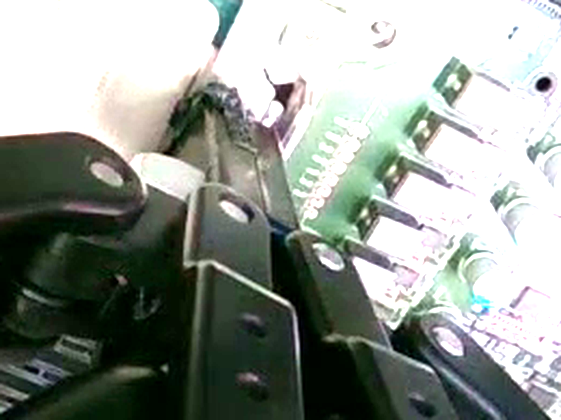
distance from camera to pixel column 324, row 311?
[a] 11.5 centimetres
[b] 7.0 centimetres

a

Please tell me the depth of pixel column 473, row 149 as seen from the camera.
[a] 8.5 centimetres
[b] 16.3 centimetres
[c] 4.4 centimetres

b

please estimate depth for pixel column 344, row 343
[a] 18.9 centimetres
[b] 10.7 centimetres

b

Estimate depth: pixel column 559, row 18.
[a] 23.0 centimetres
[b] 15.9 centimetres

b

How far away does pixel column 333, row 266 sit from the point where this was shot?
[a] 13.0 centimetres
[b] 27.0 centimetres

a

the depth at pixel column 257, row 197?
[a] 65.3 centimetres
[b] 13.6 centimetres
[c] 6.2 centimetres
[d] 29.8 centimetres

b

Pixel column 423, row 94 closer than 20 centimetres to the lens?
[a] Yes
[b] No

a

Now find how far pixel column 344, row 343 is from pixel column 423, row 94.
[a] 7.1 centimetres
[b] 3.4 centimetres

a

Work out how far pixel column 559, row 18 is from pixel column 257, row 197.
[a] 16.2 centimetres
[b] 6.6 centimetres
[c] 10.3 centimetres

b

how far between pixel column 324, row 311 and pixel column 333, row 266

1.6 centimetres

